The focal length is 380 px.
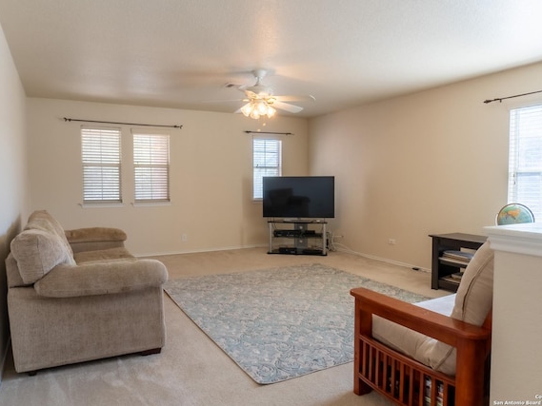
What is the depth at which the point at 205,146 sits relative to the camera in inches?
260

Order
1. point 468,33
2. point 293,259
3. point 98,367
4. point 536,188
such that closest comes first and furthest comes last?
point 98,367
point 468,33
point 536,188
point 293,259

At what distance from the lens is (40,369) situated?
2.38 metres

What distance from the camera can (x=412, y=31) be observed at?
10.2 feet

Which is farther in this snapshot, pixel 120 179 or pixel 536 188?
pixel 120 179

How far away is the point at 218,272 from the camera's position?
5.10 metres

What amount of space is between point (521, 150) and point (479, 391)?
11.2 ft

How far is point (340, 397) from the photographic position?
2124 millimetres

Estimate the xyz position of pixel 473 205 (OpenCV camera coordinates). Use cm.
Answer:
(241, 3, 453)

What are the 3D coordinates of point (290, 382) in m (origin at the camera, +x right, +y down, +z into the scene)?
(0.12, 1.09, 2.30)

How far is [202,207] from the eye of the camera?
6643 mm

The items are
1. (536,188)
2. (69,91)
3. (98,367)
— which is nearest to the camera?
(98,367)

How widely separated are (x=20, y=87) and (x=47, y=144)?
1142mm

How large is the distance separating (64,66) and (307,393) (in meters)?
3.93

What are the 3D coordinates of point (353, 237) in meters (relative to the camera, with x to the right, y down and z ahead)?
(1.40, 0.58, 6.43)

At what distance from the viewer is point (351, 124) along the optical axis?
21.0 ft

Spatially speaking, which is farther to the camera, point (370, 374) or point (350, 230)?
point (350, 230)

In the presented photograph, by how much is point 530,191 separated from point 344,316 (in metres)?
2.43

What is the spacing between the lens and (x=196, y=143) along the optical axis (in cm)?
654

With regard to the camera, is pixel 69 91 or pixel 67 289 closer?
pixel 67 289

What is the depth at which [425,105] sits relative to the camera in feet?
16.8

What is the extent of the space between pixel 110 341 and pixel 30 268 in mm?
702

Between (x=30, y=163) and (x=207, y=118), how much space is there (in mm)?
2761
